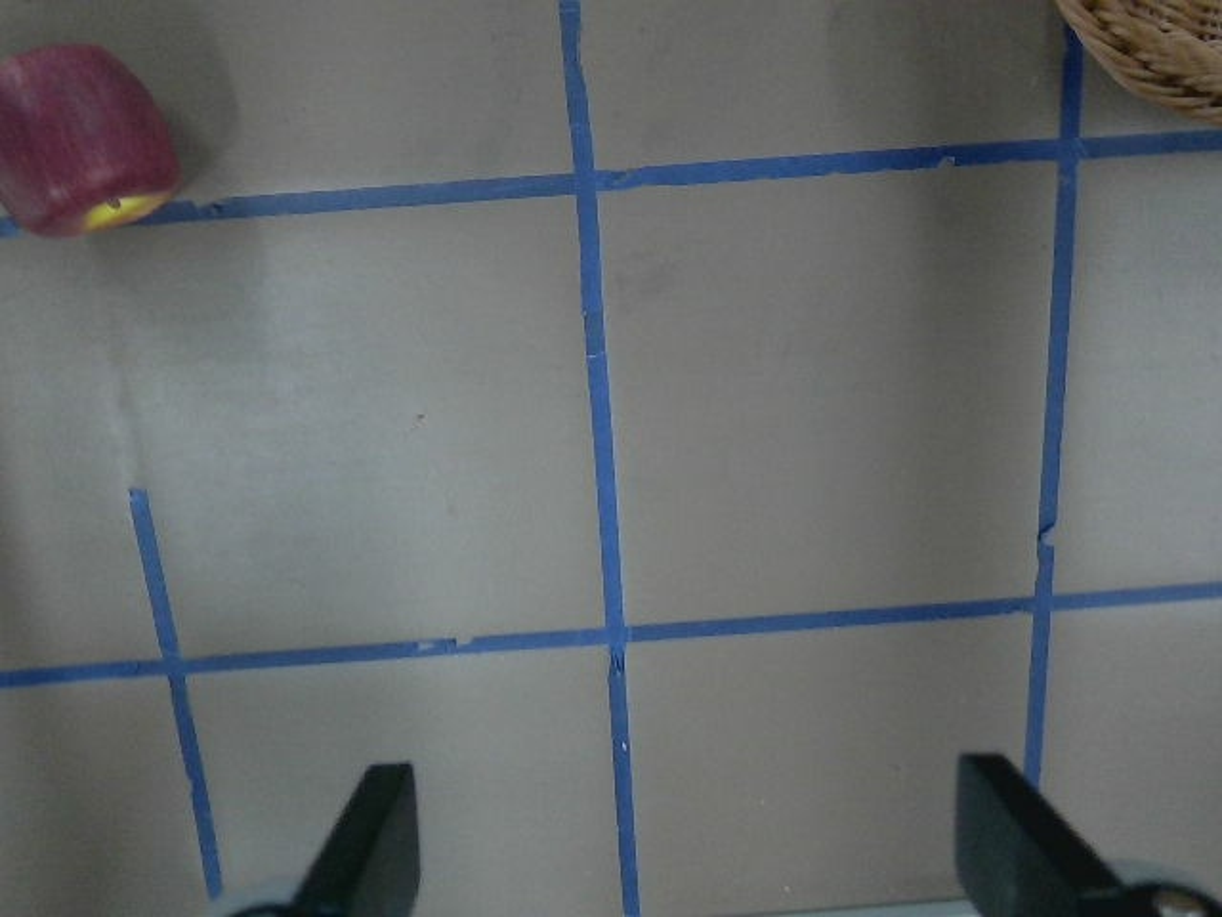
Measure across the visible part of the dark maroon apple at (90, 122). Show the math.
True span ≈ 7.5 cm
Edges: (90, 46), (90, 230)
Span in pixels = 230 − 46 = 184 px
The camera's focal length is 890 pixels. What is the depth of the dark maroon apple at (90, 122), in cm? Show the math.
Depth = focal length × true span ÷ span in pixels = 890 × 7.5 ÷ 184 = 36.3 cm
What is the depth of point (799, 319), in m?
0.45
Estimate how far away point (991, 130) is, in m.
0.43
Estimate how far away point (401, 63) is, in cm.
41.7
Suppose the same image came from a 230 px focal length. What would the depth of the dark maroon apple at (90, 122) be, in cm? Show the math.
Depth = focal length × true span ÷ span in pixels = 230 × 7.5 ÷ 184 = 9.4 cm
